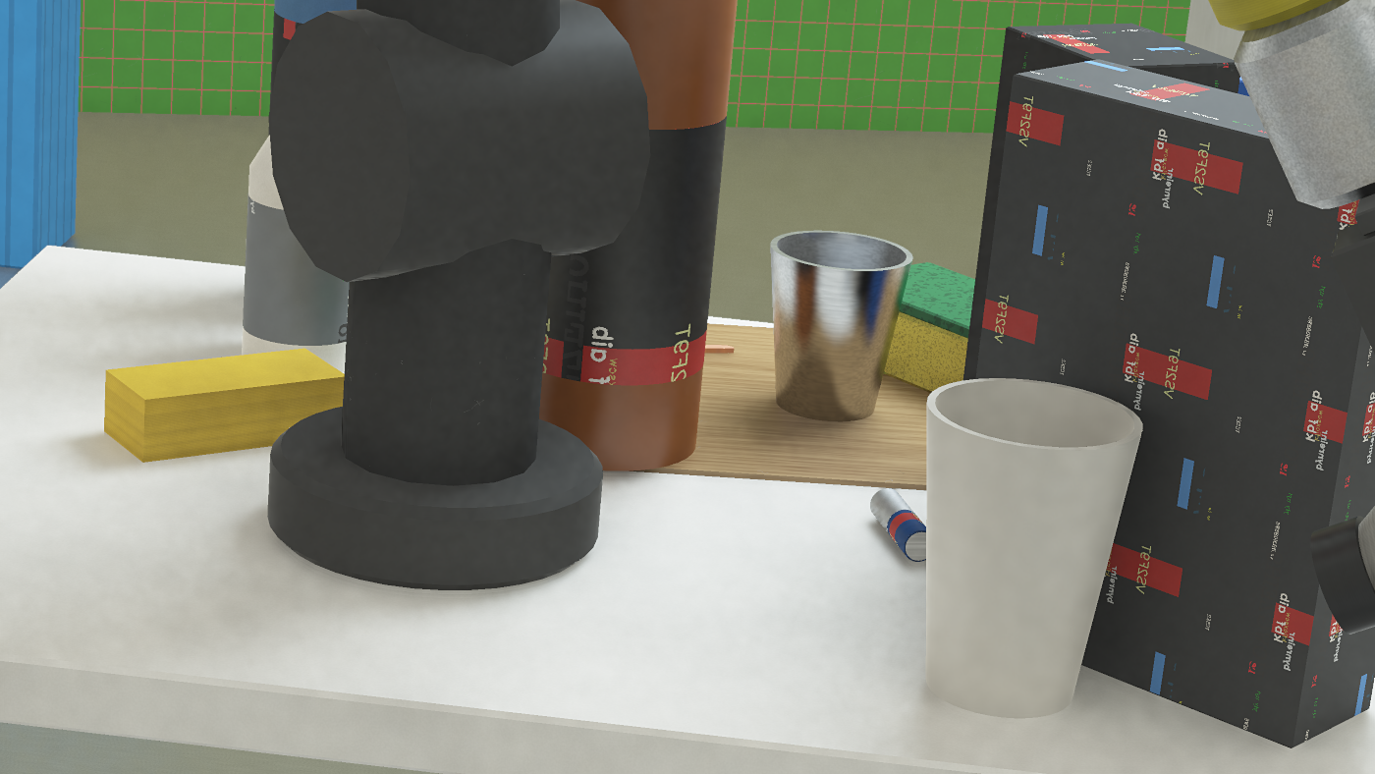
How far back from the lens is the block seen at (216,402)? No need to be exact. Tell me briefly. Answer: The block seen at (216,402) sits about 1.3 meters away.
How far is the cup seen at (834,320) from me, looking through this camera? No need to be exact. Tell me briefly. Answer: I'd say 1.4 meters.
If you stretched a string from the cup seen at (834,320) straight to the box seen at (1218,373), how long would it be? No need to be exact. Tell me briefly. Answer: About 0.3 meters, straight-line.
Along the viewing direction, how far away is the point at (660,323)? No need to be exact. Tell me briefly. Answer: Depth: 1.3 meters.
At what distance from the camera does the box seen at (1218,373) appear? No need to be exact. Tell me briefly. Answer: The box seen at (1218,373) sits about 1.1 meters away.
